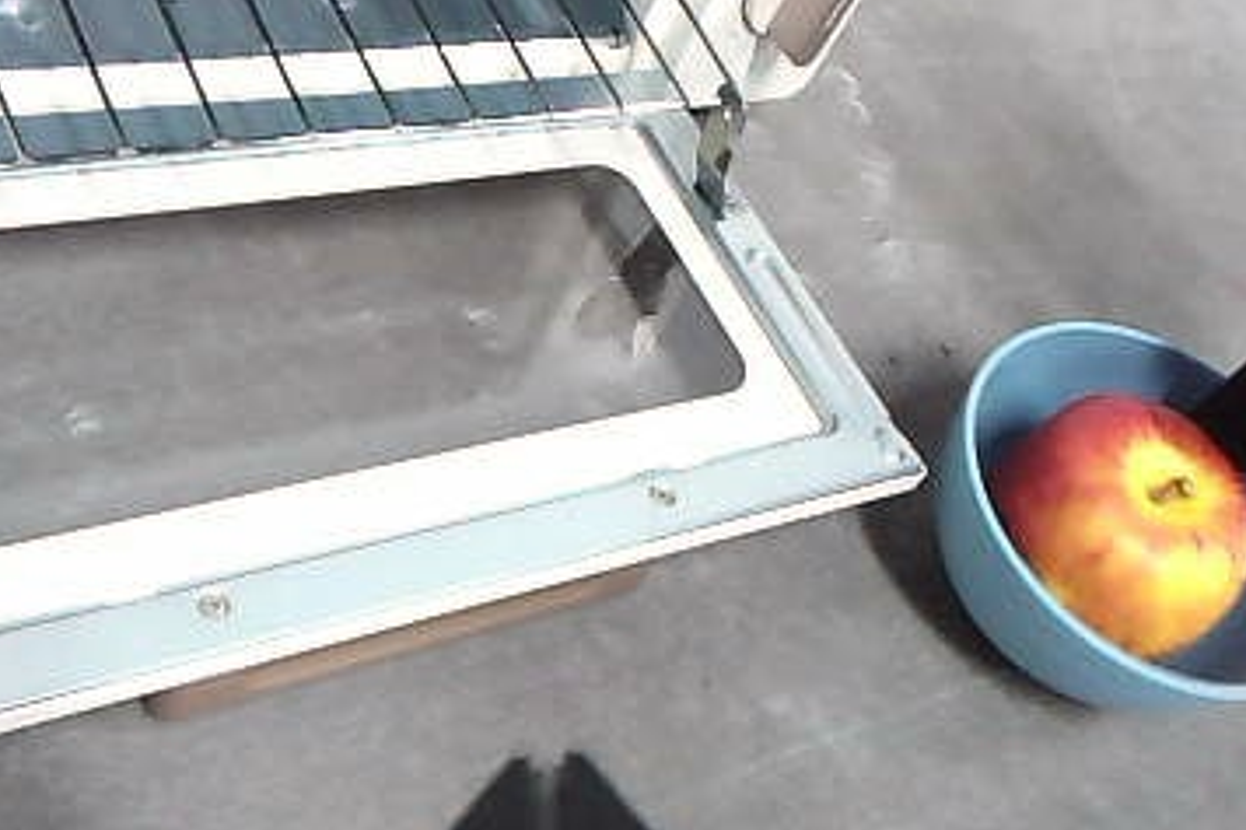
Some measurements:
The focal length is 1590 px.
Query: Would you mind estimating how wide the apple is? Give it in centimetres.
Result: 7.1 cm
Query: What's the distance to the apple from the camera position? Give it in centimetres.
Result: 43.9 cm
